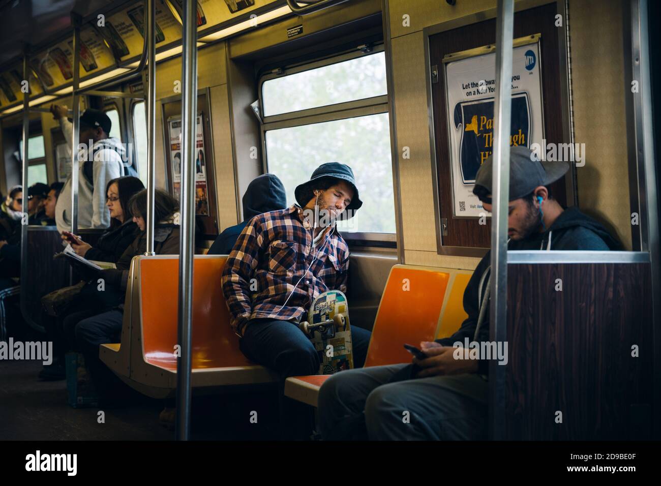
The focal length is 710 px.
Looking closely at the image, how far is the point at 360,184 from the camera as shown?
4457 mm

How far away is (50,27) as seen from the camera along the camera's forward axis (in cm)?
649

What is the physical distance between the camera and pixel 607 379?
2395 millimetres

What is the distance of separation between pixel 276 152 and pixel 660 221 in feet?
10.9

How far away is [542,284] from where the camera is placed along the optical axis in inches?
90.0

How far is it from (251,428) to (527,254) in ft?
7.38

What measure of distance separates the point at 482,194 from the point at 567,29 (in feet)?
2.48

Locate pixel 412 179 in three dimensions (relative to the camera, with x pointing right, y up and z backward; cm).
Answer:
(43, 33, -375)

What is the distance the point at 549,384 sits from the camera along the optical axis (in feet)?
7.57

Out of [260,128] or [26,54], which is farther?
[26,54]

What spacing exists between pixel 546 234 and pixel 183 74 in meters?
1.45

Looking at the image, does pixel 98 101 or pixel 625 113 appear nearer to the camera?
pixel 625 113

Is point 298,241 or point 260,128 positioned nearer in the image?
point 298,241

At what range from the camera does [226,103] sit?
5473 mm

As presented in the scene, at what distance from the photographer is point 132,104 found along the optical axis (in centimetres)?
720

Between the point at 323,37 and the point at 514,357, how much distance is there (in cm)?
297

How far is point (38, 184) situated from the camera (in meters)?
8.05

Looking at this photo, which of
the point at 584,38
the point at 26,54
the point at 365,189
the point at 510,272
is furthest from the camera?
the point at 26,54

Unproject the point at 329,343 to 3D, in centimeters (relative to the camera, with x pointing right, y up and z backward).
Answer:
(-1, -49, -343)

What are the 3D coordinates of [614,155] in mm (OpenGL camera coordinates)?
(1071, 331, -2676)

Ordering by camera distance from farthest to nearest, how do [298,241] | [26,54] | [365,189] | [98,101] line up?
[98,101]
[26,54]
[365,189]
[298,241]

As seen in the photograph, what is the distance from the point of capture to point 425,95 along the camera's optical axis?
3.60 meters

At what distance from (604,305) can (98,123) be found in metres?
4.80
